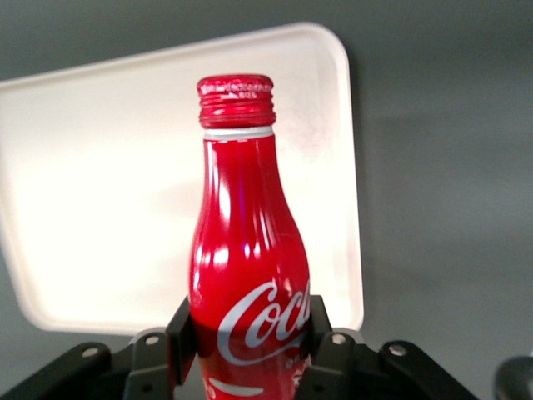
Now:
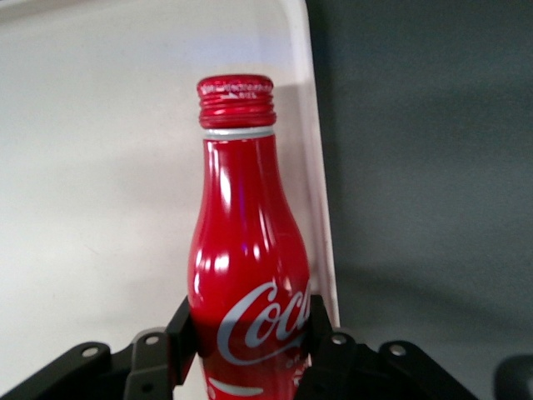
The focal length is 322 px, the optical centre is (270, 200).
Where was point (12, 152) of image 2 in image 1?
[145, 141]
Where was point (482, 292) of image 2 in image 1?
[446, 233]
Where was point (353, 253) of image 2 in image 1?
[366, 208]
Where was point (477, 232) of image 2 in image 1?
[442, 195]
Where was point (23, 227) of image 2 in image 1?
[144, 191]
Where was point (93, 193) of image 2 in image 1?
[197, 168]
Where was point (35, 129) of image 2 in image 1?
[162, 126]
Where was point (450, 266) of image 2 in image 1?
[426, 217]
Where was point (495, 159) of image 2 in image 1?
[451, 150]
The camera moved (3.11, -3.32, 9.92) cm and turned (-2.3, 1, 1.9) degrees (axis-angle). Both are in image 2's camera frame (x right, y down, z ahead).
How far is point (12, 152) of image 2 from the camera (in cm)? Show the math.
Same point in image 1: (145, 141)
Lens distortion: small
Without the rotation = (145, 141) rotated by (2.3, -1, -1.9) degrees = (135, 131)
Shift in x = 135 − 12 = 123 px
Pixels from centre = 135 − 270 = -135 px
Depth = (focal length × move right − pixels from centre × move ahead) / shift = (322 × 3.11 − (-135) × 9.92) / 123 = (1001.42 − (-1339.2)) / 123 = 2340.62 / 123 = 19.0 cm
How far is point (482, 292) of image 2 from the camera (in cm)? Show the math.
Same point in image 1: (446, 233)
Lens distortion: small
Without the rotation = (446, 233) rotated by (2.3, -1, -1.9) degrees = (439, 214)
Shift in y = 214 − 292 = -78 px
Pixels from centre = 214 − 200 = 14 px
Depth = (focal length × move down − pixels from centre × move ahead) / shift = (322 × (-3.32) − 14 × 9.92) / (-78) = (-1069.04 − 138.88) / (-78) = -1207.92 / (-78) = 15.5 cm
